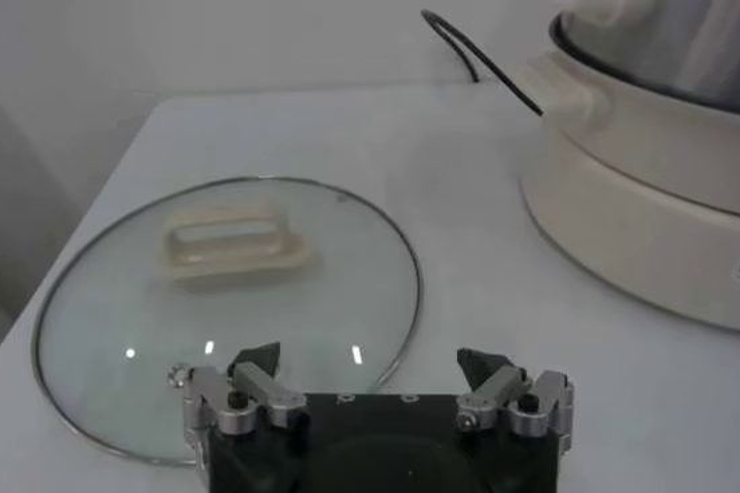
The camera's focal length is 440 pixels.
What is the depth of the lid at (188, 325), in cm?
31.3
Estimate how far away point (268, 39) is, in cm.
58.1
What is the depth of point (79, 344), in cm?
29.9
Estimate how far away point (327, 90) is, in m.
0.623
